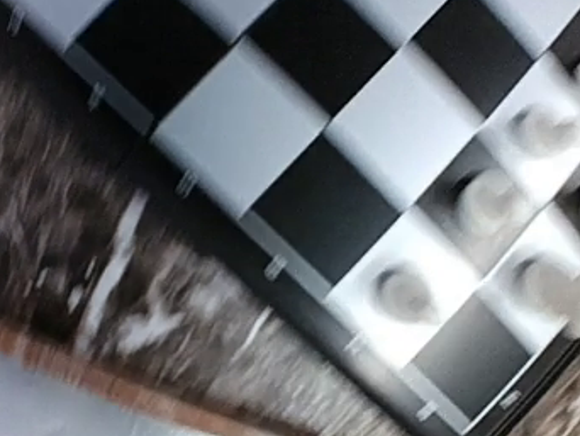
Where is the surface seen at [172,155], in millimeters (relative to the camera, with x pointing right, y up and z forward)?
(-30, 16, 147)

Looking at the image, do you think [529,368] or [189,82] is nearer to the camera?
[189,82]

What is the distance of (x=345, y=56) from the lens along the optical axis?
0.15 meters

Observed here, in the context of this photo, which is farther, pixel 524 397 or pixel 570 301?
pixel 524 397

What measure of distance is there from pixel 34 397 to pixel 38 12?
0.372ft

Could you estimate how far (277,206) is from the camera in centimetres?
15.2

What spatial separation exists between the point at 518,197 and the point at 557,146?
20 millimetres

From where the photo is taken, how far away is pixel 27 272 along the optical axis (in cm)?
16.0

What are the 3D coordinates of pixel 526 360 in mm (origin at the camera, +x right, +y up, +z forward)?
(73, -43, 166)

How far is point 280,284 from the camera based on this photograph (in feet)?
0.51

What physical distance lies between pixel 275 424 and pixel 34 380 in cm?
7.6

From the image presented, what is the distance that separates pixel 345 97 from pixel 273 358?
0.260 ft

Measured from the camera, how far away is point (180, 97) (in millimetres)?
146

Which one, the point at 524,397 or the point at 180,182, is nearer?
the point at 180,182

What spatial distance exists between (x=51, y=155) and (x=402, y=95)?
100 mm

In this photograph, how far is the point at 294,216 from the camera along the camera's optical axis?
153 millimetres

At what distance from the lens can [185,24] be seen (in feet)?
0.47

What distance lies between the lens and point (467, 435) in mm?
166

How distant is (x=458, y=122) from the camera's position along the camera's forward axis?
15.7cm

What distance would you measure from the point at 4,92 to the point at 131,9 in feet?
0.16

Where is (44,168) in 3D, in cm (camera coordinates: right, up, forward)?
(-7.1, 1.4, 15.8)
